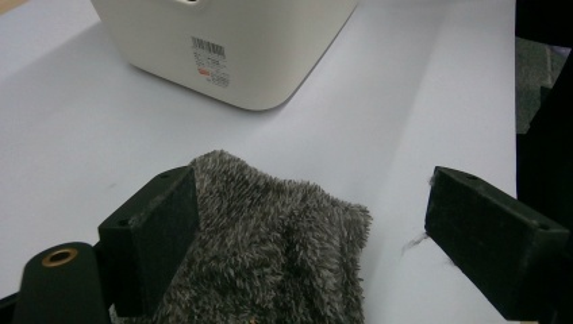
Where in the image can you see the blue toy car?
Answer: No blue toy car in view, so I can't say.
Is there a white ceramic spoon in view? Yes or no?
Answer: No.
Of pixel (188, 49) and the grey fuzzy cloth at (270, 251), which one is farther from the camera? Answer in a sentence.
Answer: Of the grey fuzzy cloth at (270, 251) and pixel (188, 49), the camera is farther from pixel (188, 49).
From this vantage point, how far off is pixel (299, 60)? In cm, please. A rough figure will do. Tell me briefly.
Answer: The camera sees pixel (299, 60) at a depth of 22 centimeters.
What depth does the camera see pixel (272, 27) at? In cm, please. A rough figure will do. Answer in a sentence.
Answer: The distance from the camera to pixel (272, 27) comes out to 17 centimeters.
